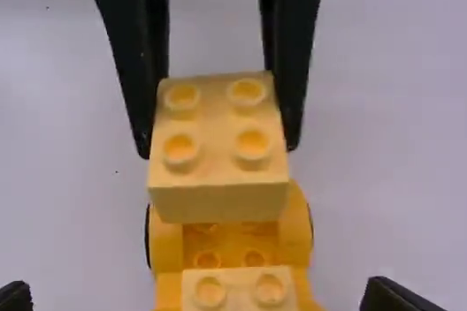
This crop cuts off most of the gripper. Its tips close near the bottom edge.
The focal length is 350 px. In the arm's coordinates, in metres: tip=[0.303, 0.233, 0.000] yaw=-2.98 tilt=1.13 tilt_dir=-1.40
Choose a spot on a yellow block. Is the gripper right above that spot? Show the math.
Yellow block: at (218, 167)
Spot straight below the gripper: (199, 298)
Error right in the picture ≈ 0.005 m
Error up in the picture ≈ 0.020 m
Picture right, in the arm's axes = (cos(yaw), sin(yaw)) = (cos(-2.98), sin(-2.98)) = (-0.987, -0.161)
Picture up, in the arm's axes = (-sin(yaw), cos(yaw)) = (0.161, -0.987)
Move = error right × picture right + error up × picture up = 0.005 × (-0.987, -0.161) + 0.020 × (0.161, -0.987) = (-0.002, -0.021) m
Target = tip + move = (0.303, 0.233) + (-0.002, -0.021) = (0.301, 0.212) m
Distance to move = √((-0.002)² + (-0.021)²) = 0.021 m
Lined up (within 0.02 m)? 0.021 ≥ 0.02, so no
